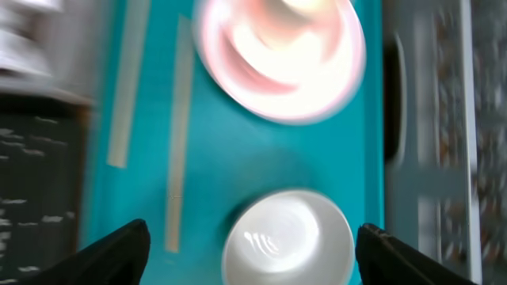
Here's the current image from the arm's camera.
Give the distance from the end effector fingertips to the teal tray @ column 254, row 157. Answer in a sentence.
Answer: The fingertips are 0.189 m from the teal tray.
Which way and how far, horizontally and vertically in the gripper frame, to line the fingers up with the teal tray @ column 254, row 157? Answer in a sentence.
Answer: Go 0.001 m to the right and 0.066 m down.
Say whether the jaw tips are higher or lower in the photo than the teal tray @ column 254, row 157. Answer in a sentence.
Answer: The jaw tips are lower in the photo.
